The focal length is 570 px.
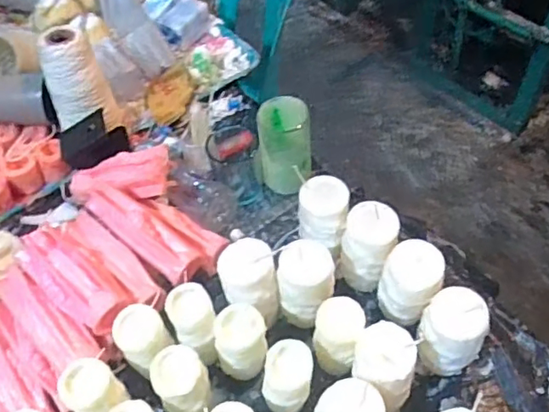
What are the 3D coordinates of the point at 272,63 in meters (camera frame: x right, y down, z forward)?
(-0.004, -0.298, 1.186)

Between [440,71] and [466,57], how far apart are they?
3.62 inches

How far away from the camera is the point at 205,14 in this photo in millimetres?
991

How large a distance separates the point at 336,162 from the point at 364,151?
93 millimetres

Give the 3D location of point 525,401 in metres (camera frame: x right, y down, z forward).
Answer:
(0.276, 0.214, 0.623)

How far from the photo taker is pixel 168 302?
0.610 meters

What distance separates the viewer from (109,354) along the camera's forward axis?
2.118 feet

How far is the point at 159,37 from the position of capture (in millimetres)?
915

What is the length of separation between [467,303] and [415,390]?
0.127 m

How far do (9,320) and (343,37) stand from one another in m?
1.716

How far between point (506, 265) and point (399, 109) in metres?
0.667

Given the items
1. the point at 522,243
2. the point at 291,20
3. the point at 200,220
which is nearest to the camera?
the point at 200,220

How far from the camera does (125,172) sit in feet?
2.498

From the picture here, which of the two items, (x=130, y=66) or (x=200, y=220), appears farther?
(x=130, y=66)

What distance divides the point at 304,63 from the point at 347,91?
22.7 centimetres

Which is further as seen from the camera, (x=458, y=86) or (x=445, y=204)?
(x=458, y=86)

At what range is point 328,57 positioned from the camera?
6.324 ft

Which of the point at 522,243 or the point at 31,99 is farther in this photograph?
the point at 522,243

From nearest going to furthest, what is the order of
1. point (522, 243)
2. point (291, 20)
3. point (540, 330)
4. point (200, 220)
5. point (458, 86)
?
point (200, 220)
point (540, 330)
point (522, 243)
point (458, 86)
point (291, 20)

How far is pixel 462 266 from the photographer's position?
1091 millimetres

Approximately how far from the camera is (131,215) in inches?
26.86

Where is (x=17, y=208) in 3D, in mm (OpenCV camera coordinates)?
(-367, 3, 810)

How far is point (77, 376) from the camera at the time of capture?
565mm
